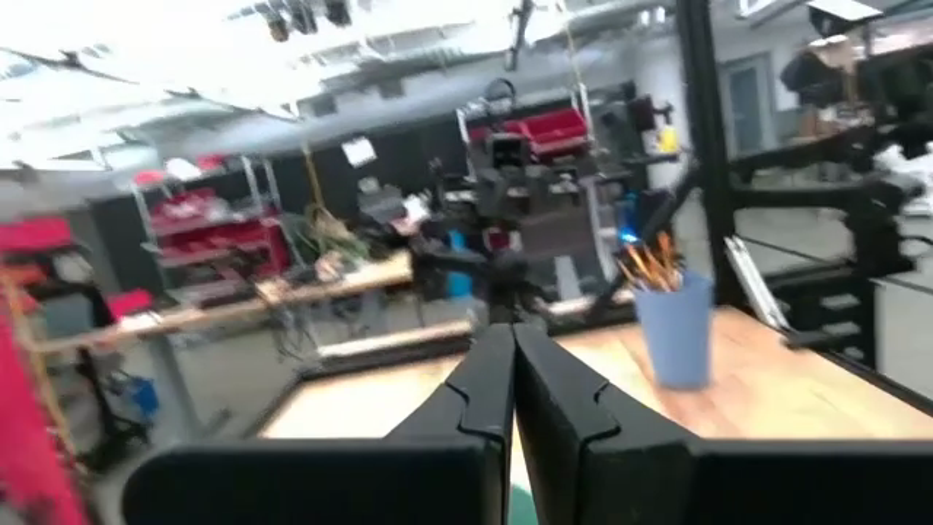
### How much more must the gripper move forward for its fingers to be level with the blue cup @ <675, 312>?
About 36.2 cm along the axis.

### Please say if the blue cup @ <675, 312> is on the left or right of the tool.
Should be right.

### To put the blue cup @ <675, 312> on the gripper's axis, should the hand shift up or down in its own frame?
It's down.

